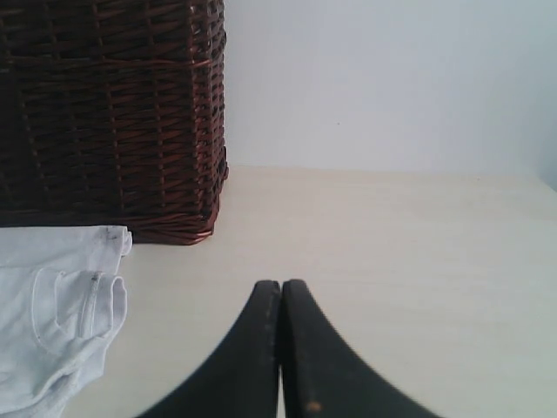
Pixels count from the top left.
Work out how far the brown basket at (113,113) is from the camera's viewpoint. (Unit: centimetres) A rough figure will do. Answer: 43 centimetres
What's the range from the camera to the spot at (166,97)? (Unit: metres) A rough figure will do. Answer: 0.42 metres
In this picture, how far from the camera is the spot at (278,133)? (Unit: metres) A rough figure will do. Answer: 0.69 metres
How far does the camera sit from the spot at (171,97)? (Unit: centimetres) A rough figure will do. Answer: 42 centimetres
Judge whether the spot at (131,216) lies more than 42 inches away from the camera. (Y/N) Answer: N
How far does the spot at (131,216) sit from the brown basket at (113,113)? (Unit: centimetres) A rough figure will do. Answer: 12 centimetres
